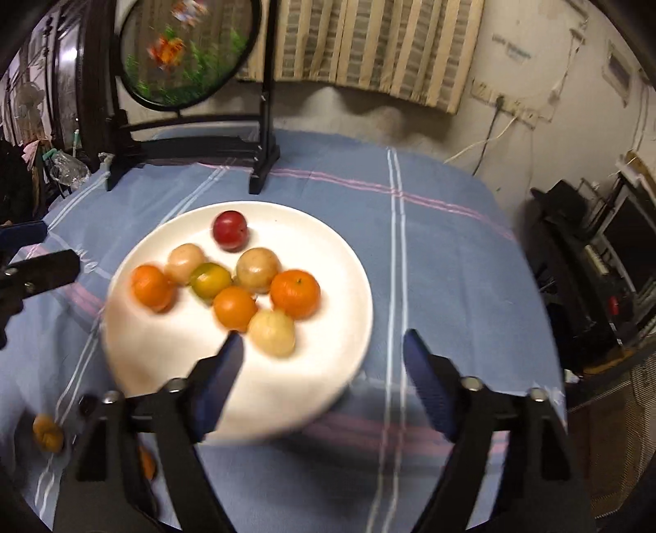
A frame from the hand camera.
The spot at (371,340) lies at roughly 9 inches from the camera.
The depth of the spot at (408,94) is 25 inches.
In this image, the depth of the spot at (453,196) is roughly 15 inches.
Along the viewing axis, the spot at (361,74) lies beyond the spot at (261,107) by 14 inches.
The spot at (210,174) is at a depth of 15 inches.
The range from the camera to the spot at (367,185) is 15 inches.
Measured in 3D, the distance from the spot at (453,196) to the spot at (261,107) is 14 inches.
